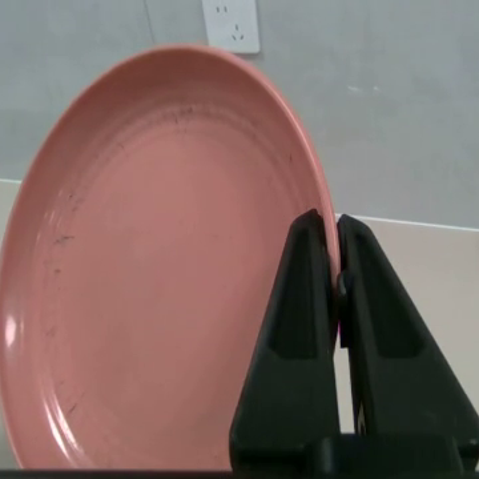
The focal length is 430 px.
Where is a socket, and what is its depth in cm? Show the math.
Pixel: (232, 24)
Edge pixels: (205, 27), (258, 27)
Size in pixels = 258 − 205 = 53 px
Physical size ≈ 7.4 cm
Depth = focal length × physical size ÷ size in pixels = 430 × 7.4 ÷ 53 = 60.0 cm
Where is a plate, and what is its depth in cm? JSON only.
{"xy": [156, 253], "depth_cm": 17.4}
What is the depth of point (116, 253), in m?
0.184
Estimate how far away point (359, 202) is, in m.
0.724
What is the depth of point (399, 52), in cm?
57.6
